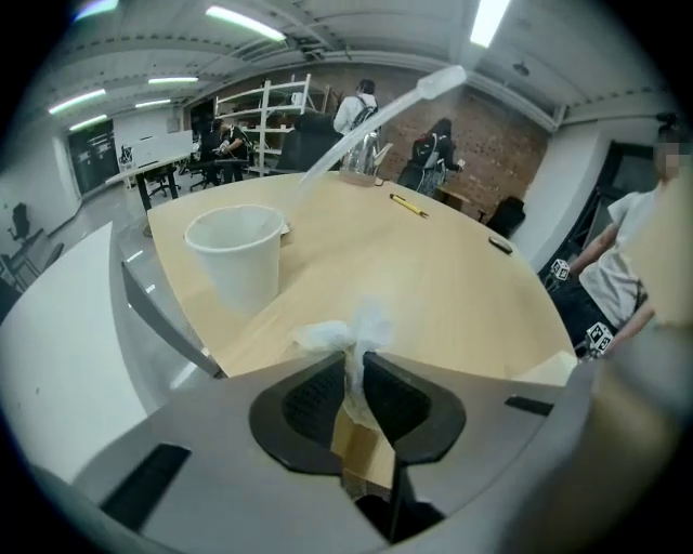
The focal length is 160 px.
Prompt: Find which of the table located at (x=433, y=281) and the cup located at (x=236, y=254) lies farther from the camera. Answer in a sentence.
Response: The table lies farther out.

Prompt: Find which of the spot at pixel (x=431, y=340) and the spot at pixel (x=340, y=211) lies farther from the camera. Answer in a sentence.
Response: The spot at pixel (x=340, y=211) lies farther out.

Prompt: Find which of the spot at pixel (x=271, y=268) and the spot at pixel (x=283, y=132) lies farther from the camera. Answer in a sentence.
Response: The spot at pixel (x=283, y=132) lies farther out.

